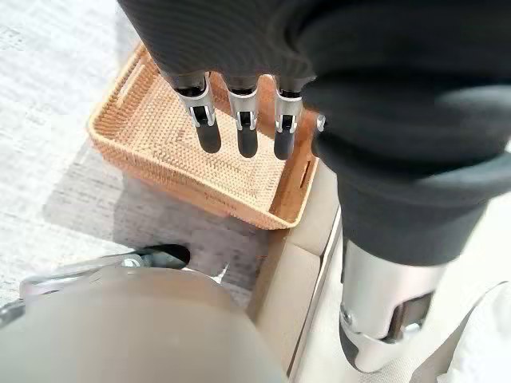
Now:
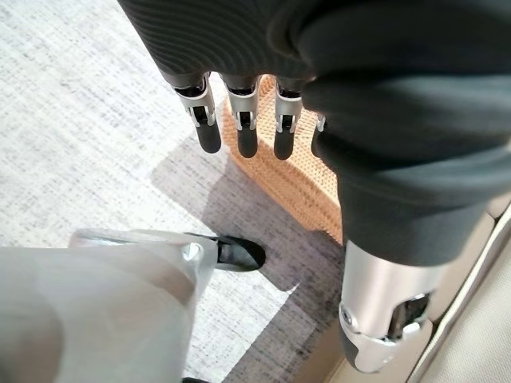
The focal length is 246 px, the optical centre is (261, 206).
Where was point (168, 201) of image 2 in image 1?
[70, 233]
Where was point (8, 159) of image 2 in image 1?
out of view
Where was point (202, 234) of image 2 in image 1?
[119, 254]
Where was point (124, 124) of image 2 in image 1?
out of view
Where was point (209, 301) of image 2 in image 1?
hidden
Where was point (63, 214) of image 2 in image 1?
out of view
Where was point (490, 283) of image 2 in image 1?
hidden
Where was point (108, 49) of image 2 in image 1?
out of view
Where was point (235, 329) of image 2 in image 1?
hidden
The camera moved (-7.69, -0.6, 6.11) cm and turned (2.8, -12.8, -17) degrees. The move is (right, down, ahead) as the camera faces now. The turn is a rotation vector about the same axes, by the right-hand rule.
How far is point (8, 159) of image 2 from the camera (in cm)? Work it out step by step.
Same point in image 1: out of view, so can't triangulate
Depth by eye: about 48.2 cm
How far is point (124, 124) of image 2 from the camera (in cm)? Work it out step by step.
Same point in image 1: out of view, so can't triangulate
Depth by eye: about 52.6 cm
